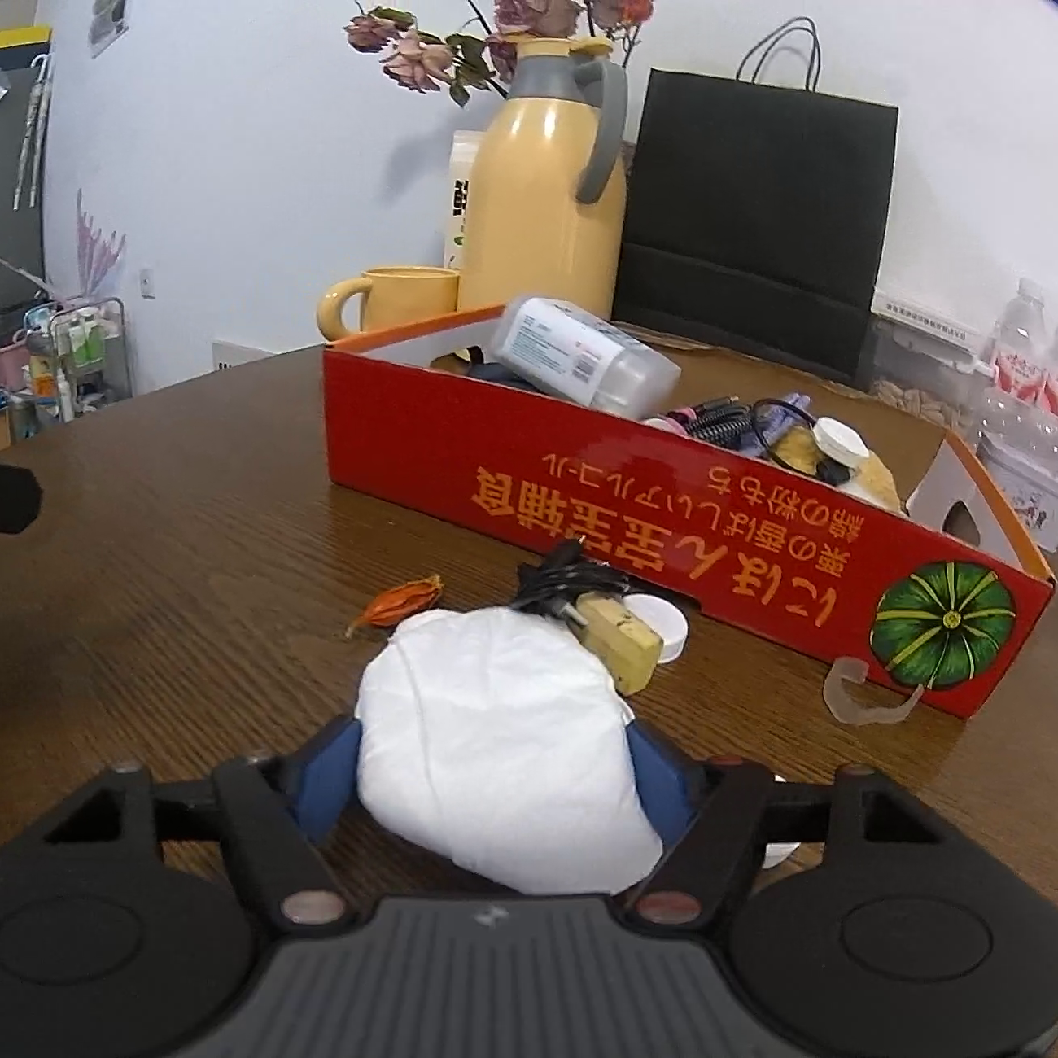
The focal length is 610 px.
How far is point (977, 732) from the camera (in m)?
0.187
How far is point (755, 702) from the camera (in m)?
0.197
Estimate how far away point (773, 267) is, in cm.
45.0
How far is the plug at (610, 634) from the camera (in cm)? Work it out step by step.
Real span ≈ 3.5 cm
Opposite edges: (576, 600), (652, 676)
Apparent span = √((652 − 576)² + (676 − 600)²) = 107 px
Depth = focal length × real span ÷ apparent span = 610 × 3.5 ÷ 107 = 20.0 cm
